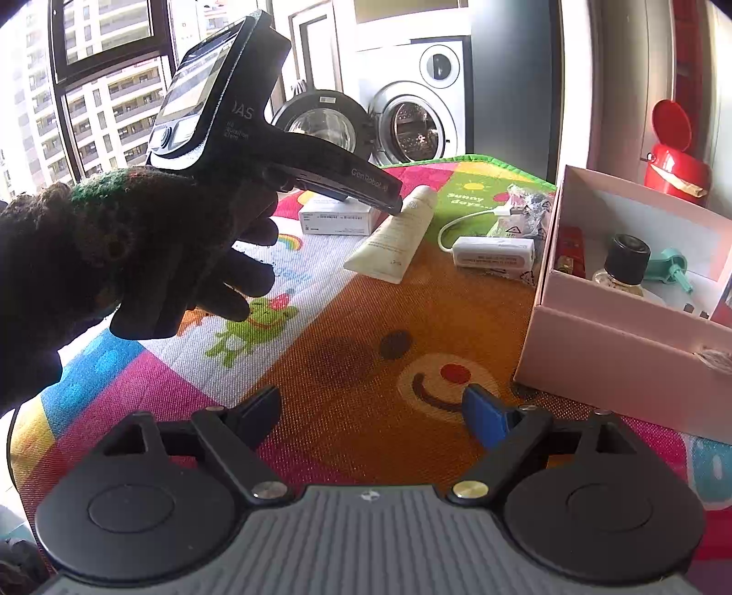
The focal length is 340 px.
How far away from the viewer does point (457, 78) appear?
103.6cm

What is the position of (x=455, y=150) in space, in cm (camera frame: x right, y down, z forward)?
(34.5, -64.2, 124.8)

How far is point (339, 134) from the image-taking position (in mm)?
1542

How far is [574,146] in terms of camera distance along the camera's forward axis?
2.908 feet

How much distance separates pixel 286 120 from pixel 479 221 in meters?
1.386

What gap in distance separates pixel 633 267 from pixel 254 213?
200 mm

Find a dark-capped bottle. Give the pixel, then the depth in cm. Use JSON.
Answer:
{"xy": [625, 266], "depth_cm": 11.8}

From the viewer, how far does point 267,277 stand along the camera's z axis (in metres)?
0.203

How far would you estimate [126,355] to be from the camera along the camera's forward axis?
0.679 feet

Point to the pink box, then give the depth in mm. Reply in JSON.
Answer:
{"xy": [632, 348], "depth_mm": 116}

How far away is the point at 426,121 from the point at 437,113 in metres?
0.202

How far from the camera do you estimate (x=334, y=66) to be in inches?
59.37

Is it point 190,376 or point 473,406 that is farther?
point 190,376

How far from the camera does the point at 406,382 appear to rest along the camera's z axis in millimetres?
177

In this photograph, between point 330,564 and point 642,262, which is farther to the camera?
point 642,262

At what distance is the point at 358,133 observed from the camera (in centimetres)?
146.8

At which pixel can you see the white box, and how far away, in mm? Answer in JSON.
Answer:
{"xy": [336, 220], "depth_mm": 298}

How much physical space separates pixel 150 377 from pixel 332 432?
0.132 meters

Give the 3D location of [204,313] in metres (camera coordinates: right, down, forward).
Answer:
(-0.125, 0.003, 0.235)

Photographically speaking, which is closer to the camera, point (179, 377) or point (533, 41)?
point (179, 377)
